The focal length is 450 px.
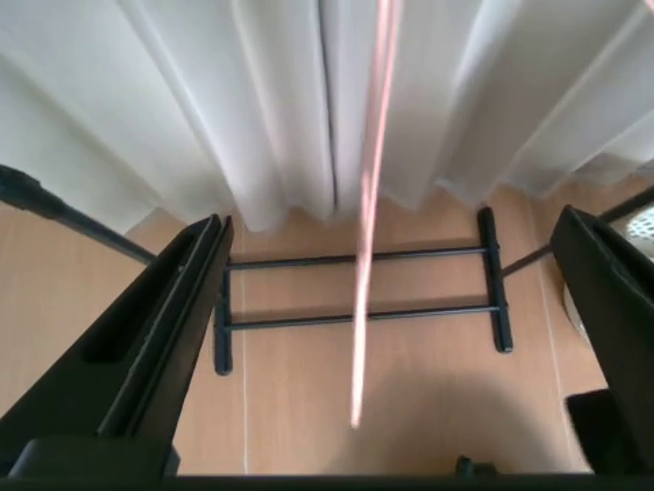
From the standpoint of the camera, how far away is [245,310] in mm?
1246

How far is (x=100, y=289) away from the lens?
128.4 cm

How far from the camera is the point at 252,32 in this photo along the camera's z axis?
644 mm

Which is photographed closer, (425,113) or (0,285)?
(425,113)

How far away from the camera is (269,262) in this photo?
4.158 ft

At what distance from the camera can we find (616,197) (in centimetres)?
127.8

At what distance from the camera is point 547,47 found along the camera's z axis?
2.183 ft

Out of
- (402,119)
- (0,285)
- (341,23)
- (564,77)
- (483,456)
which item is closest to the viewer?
(341,23)

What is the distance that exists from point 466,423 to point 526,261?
0.470 meters

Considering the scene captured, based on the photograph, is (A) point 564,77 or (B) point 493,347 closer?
(A) point 564,77

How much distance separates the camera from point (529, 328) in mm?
1194

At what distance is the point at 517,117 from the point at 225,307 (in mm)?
858

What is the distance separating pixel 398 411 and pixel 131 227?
2.987 feet

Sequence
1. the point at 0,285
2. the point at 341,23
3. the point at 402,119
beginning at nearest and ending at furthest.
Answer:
the point at 341,23 < the point at 402,119 < the point at 0,285

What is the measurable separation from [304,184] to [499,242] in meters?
0.591

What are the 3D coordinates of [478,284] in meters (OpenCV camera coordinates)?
(0.431, 0.110, 1.232)

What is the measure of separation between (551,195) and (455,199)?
0.293 meters

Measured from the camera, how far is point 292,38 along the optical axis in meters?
0.593

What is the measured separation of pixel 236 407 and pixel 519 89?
1.002 metres

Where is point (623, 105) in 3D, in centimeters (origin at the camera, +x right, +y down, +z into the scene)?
(58.7, -27.7, 83.4)

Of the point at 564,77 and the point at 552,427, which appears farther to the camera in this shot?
the point at 552,427

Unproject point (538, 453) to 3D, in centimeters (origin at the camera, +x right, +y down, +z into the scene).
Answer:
(55.1, 54.1, 111.0)

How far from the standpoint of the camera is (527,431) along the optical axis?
112.5 cm
